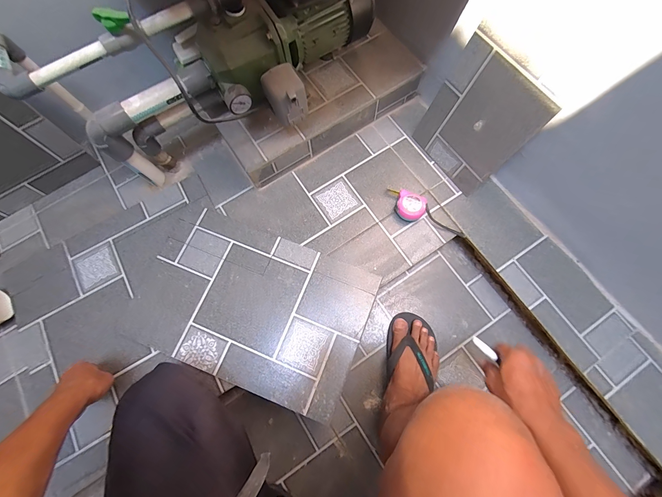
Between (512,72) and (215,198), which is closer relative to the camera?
(512,72)

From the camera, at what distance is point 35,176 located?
693 mm

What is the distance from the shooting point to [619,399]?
1.893 feet

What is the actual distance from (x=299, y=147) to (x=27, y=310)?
28.14 inches

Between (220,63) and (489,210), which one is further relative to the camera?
(489,210)

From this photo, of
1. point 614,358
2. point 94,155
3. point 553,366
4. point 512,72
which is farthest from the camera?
point 94,155

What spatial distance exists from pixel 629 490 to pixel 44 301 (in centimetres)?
129.6

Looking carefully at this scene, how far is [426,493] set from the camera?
190 mm

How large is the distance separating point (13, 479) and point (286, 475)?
46.5cm

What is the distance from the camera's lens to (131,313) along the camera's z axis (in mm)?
642

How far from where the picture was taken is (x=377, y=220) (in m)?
0.700

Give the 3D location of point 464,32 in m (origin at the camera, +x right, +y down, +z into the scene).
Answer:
(0.260, -0.420, 0.569)

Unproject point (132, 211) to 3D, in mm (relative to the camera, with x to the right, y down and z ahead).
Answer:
(-486, -91, 711)

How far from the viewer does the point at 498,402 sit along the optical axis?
0.253m

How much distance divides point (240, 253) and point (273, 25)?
0.452m

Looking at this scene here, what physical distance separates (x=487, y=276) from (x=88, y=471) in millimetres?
960

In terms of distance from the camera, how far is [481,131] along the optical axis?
2.010 feet

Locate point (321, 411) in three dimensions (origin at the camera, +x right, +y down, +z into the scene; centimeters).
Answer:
(-1.9, 32.2, 57.5)

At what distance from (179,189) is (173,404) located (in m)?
0.494

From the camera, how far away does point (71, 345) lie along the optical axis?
0.639 meters

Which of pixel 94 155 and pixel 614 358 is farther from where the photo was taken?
pixel 94 155

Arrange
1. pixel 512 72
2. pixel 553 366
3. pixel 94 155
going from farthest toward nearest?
pixel 94 155 > pixel 553 366 > pixel 512 72

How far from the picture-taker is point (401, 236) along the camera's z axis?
687mm
